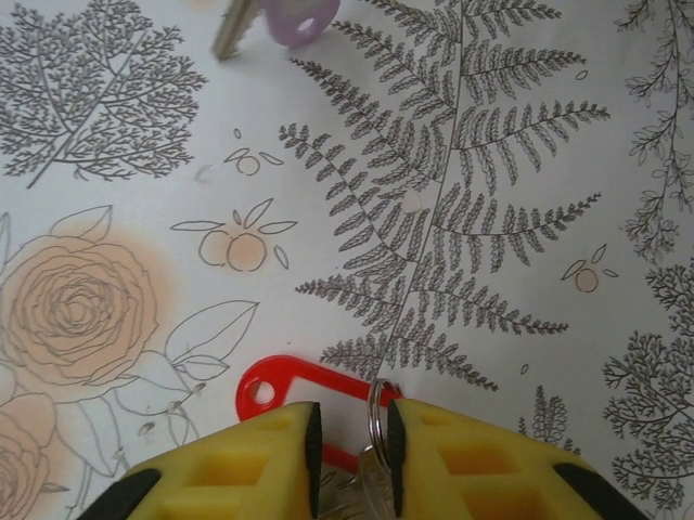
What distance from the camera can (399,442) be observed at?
0.255 feet

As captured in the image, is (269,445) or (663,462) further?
(663,462)

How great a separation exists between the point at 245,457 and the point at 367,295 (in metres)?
0.055

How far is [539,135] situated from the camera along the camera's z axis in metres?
0.132

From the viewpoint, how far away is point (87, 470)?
3.94 inches

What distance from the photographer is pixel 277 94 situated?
0.122m

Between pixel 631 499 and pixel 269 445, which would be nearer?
pixel 269 445

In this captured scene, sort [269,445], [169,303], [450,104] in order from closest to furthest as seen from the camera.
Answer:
[269,445] → [169,303] → [450,104]

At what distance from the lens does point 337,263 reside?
0.116m

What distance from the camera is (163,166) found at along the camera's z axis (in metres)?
0.114

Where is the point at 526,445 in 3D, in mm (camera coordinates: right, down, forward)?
(29, 31, 69)

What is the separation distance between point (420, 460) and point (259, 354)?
57 millimetres

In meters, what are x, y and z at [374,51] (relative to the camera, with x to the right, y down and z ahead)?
(0.007, -0.064, 0.129)

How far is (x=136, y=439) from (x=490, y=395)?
9.3 cm

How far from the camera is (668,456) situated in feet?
0.397

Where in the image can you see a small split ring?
(374,417)

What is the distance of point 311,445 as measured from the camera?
0.080 m

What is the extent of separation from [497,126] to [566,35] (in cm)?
4.4

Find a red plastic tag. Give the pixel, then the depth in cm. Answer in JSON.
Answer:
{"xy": [285, 379], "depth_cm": 10.8}
